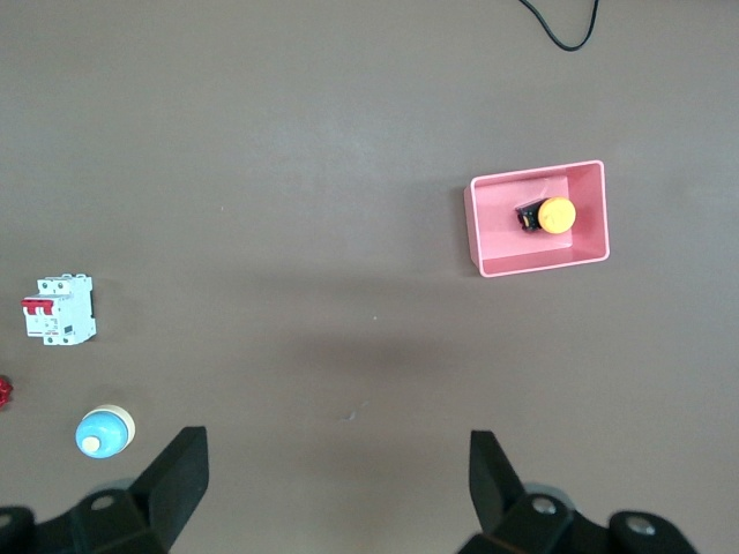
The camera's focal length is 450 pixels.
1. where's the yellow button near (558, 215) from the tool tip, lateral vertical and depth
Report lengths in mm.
That's 209 millimetres right, 91 millimetres up and 314 millimetres forward.
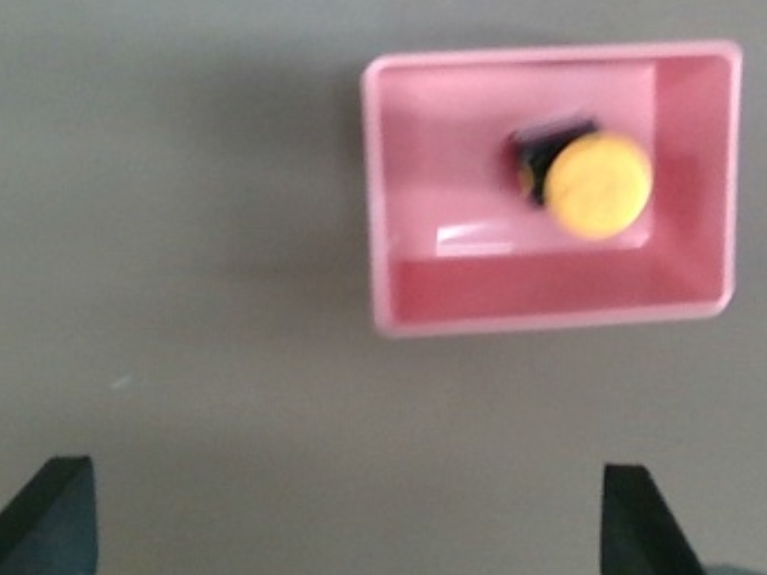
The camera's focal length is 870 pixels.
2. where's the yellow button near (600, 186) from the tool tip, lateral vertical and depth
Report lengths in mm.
That's 82 millimetres right, 35 millimetres up and 164 millimetres forward.
